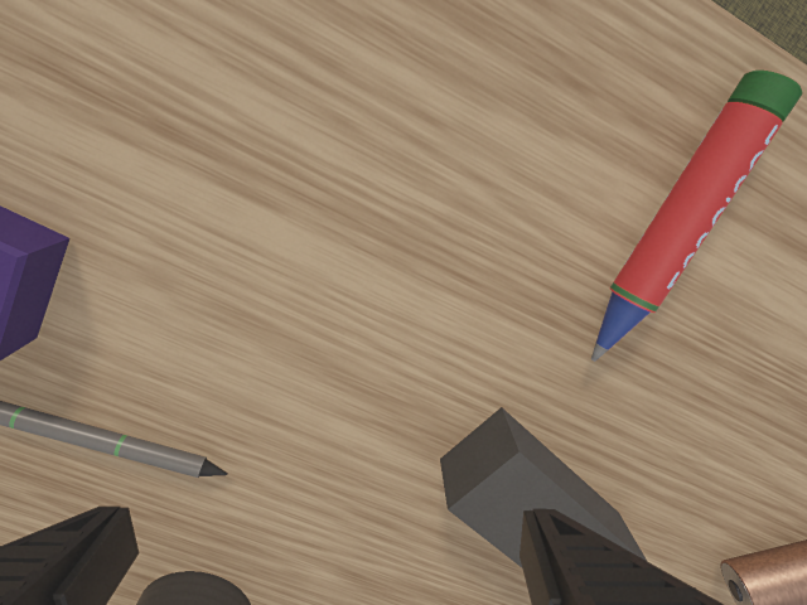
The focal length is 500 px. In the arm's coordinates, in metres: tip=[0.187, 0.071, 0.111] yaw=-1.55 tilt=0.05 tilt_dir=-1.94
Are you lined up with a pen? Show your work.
Pen: at (106, 441)
Where the gripper would land: (352, 361)
Offset right in the image ≈ -0.082 m
Offset up in the image ≈ -0.024 m
Image right, in the arm's axes = (cos(yaw), sin(yaw)) = (cos(-1.55), sin(-1.55)) = (0.021, -1.000)
Image up, in the arm's axes = (-sin(yaw), cos(yaw)) = (1.000, 0.021)
Move = offset right × image right + offset up × image up = -0.082 × (0.021, -1.000) + (-0.024) × (1.000, 0.021) = (-0.026, 0.081) m
Target = tip + move = (0.187, 0.071) + (-0.026, 0.081) = (0.161, 0.152) m
Distance to move = √((-0.026)² + 0.081²) = 0.085 m
Lined up (within 0.02 m)? 0.085 ≥ 0.02, so no
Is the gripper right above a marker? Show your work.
Marker: at (697, 201)
Where the gripper would land: (352, 361)
Offset right in the image ≈ 0.097 m
Offset up in the image ≈ 0.054 m
Image right, in the arm's axes = (cos(yaw), sin(yaw)) = (cos(-1.55), sin(-1.55)) = (0.021, -1.000)
Image up, in the arm's axes = (-sin(yaw), cos(yaw)) = (1.000, 0.021)
Move = offset right × image right + offset up × image up = 0.097 × (0.021, -1.000) + 0.054 × (1.000, 0.021) = (0.056, -0.096) m
Target = tip + move = (0.187, 0.071) + (0.056, -0.096) = (0.243, -0.025) m
Distance to move = √(0.056² + (-0.096)²) = 0.111 m
Lined up (within 0.02 m)? 0.111 ≥ 0.02, so no
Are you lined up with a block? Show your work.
Block: at (518, 482)
Where the gripper would land: (352, 361)
Offset right in the image ≈ 0.051 m
Offset up in the image ≈ -0.029 m
Image right, in the arm's axes = (cos(yaw), sin(yaw)) = (cos(-1.55), sin(-1.55)) = (0.021, -1.000)
Image up, in the arm's axes = (-sin(yaw), cos(yaw)) = (1.000, 0.021)
Move = offset right × image right + offset up × image up = 0.051 × (0.021, -1.000) + (-0.029) × (1.000, 0.021) = (-0.028, -0.052) m
Target = tip + move = (0.187, 0.071) + (-0.028, -0.052) = (0.159, 0.019) m
Distance to move = √((-0.028)² + (-0.052)²) = 0.059 m
Lined up (within 0.02 m)? 0.059 ≥ 0.02, so no
